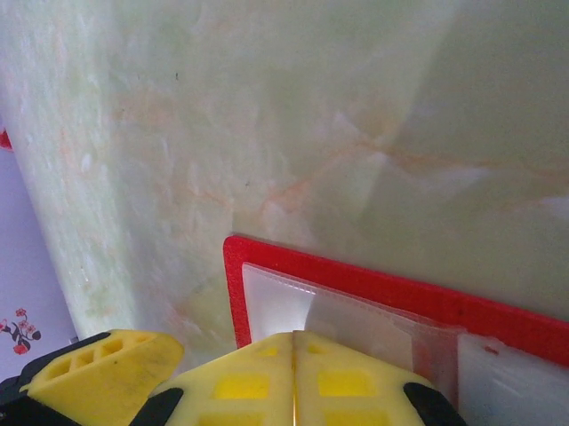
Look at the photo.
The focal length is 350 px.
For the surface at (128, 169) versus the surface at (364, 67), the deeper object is the surface at (128, 169).
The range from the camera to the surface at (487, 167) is 5 cm.
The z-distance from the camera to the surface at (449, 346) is 6 cm.
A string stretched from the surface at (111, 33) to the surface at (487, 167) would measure 14 cm.
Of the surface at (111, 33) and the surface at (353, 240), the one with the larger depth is the surface at (111, 33).
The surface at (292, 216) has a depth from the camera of 9 cm.
